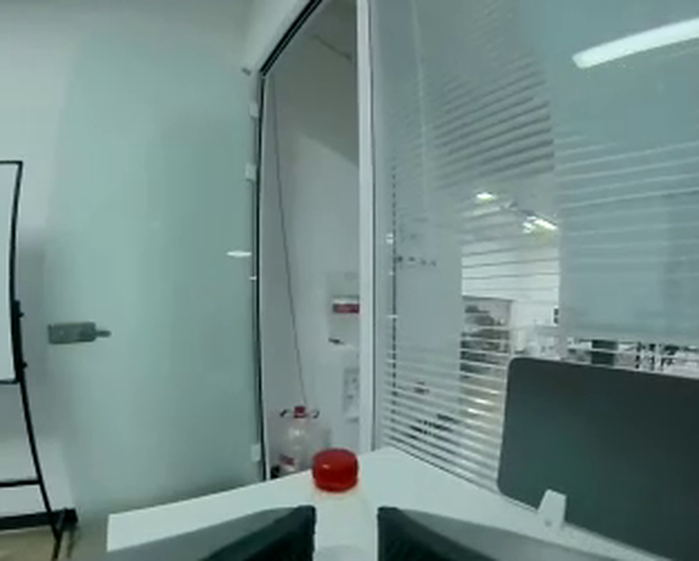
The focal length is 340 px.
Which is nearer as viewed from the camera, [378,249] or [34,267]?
[378,249]

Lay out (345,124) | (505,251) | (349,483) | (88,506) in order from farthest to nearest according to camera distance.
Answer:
(345,124), (88,506), (505,251), (349,483)

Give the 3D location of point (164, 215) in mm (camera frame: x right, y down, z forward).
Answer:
(-793, -300, 1359)

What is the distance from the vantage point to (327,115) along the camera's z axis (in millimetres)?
2309

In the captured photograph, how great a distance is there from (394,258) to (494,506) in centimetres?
57.9

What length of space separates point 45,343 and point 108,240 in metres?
0.469

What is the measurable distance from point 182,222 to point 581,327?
148.7 centimetres

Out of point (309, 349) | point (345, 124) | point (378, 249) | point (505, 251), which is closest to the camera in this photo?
point (505, 251)

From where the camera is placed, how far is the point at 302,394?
1937 millimetres

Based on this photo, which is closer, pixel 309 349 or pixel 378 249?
pixel 378 249

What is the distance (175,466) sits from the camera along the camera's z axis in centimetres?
123.1

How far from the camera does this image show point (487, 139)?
626 millimetres

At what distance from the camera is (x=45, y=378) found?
3.305 feet

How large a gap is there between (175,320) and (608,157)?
149.2cm

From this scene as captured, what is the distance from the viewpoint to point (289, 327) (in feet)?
6.408

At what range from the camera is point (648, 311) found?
15.39 inches

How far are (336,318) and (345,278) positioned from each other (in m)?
0.281

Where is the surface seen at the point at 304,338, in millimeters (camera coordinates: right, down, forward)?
(-272, 348, 2002)

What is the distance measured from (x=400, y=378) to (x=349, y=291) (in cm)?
143.6

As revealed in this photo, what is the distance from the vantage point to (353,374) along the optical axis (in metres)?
1.925

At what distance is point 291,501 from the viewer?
0.478m

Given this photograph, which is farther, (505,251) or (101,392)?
(101,392)

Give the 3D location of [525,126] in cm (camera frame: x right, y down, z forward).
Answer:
(31.4, -28.6, 56.1)
